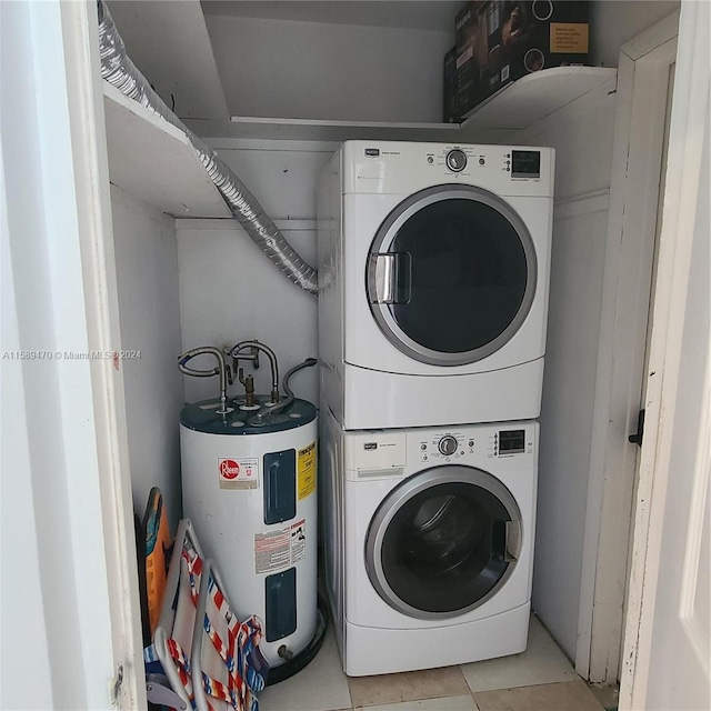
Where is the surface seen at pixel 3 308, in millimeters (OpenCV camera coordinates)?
(-367, -49, 576)

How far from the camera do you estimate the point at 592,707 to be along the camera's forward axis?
5.84ft

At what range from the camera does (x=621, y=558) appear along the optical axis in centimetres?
181

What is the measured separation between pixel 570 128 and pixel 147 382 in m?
1.63

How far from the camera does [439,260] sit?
168 cm

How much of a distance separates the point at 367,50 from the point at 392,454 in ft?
5.69

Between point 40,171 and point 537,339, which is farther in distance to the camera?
point 537,339

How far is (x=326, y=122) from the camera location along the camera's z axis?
6.66 feet

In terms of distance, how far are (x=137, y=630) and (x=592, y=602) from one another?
1.58 m

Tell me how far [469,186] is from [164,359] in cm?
122

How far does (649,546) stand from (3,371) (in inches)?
32.2

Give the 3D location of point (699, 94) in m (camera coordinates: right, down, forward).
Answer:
(0.40, -0.30, 0.64)

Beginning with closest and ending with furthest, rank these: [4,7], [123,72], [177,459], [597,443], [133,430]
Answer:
[4,7]
[123,72]
[133,430]
[597,443]
[177,459]

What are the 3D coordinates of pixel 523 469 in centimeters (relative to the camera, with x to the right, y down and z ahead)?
(57, 38, 186)

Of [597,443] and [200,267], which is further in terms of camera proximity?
[200,267]

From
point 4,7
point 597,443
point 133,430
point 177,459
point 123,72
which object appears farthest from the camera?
point 177,459

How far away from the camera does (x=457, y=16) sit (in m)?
2.21

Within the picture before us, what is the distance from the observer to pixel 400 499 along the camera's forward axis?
1759 millimetres

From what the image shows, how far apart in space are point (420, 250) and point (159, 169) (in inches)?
29.9

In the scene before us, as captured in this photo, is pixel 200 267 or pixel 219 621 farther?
pixel 200 267

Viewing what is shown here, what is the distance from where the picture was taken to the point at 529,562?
1.92 meters

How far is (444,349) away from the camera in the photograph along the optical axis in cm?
172

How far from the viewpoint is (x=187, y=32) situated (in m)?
1.40
